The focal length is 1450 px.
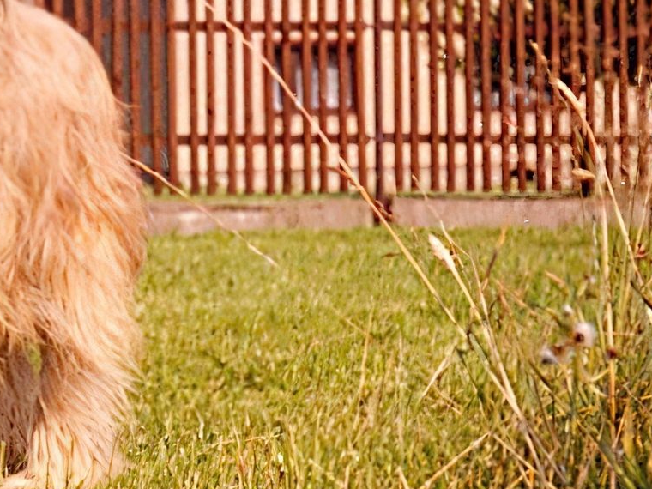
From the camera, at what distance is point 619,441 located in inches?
109

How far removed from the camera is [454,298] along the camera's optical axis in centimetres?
516

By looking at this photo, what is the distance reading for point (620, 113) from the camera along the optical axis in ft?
12.1

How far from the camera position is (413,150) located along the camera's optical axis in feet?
24.3

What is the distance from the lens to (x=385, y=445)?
3.98 m

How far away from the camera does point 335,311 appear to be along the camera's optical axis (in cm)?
651

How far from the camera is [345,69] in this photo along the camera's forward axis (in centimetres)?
1388

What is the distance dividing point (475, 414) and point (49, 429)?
1232mm

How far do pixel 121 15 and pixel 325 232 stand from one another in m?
3.72

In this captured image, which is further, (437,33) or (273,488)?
(437,33)

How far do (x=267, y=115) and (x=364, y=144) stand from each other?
1558 mm

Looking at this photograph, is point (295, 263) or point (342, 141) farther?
point (342, 141)

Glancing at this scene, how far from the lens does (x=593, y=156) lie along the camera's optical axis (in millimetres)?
2779

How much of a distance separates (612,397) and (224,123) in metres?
13.7

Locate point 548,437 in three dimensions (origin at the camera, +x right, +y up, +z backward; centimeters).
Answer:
(41, -35, -276)

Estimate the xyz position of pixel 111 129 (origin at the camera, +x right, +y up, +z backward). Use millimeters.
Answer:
(-650, 346, -4365)

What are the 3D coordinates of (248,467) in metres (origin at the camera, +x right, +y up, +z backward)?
(-0.20, -0.56, -3.74)

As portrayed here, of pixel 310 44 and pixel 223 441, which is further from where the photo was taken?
pixel 310 44

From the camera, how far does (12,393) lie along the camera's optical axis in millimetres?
4384

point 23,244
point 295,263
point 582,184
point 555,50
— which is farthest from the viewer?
point 555,50

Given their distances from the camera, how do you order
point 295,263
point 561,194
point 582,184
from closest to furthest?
point 582,184 < point 561,194 < point 295,263

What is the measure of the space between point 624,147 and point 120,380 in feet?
5.40

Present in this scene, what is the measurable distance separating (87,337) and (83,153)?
1.75 feet
